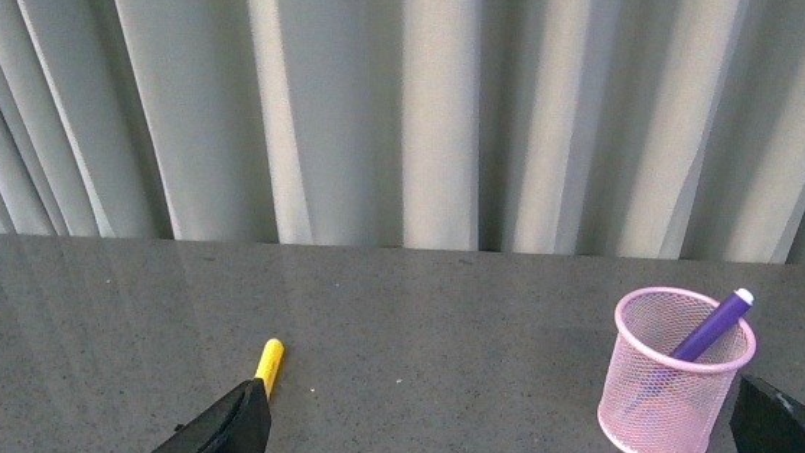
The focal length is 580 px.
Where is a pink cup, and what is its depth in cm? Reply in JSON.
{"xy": [661, 401], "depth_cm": 37.8}
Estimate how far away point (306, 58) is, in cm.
55.5
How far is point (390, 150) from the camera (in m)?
0.64
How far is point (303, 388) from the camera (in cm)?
46.5
